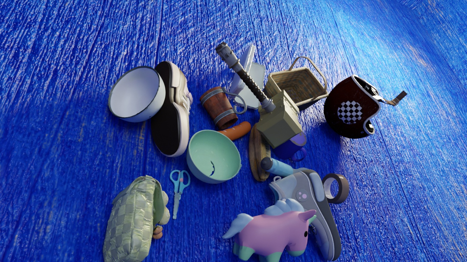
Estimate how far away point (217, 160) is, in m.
0.843
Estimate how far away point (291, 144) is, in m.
1.031
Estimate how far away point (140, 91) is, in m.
0.826
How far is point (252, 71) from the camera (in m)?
1.079
